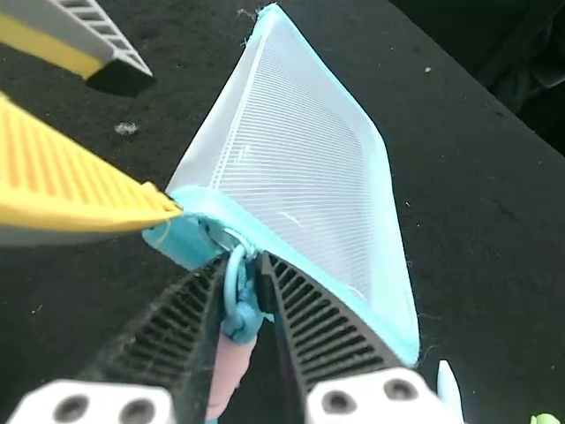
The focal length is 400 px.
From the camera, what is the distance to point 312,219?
7.11 inches

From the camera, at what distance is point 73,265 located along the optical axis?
0.21m

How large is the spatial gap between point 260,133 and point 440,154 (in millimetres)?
220

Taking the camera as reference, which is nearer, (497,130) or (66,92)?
(66,92)

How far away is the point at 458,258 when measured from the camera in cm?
28.5

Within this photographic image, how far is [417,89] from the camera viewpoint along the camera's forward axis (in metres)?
0.39

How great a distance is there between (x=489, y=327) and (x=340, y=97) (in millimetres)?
183

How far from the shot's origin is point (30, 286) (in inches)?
7.88

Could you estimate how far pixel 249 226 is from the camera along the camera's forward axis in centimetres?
13.1

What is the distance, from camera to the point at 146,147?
0.27 meters

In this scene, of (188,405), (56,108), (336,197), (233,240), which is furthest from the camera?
(56,108)

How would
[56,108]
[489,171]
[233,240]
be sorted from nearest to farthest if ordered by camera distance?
[233,240]
[56,108]
[489,171]

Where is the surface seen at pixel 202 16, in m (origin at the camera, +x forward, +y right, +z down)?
(0.362, -0.067, -0.171)

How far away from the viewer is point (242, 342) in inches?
4.75

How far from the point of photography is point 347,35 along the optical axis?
409 millimetres

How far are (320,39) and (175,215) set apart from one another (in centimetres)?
33.3

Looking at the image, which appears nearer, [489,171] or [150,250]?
[150,250]

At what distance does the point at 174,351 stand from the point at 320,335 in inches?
1.28

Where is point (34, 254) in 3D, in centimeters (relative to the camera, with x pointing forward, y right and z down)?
(20.9, -12.6, 2.5)

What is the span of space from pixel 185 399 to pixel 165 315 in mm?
23

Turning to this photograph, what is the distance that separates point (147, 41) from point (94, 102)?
8.1cm

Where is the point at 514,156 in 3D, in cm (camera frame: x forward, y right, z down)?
(37.0, 21.7, -4.6)

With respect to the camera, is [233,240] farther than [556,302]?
No
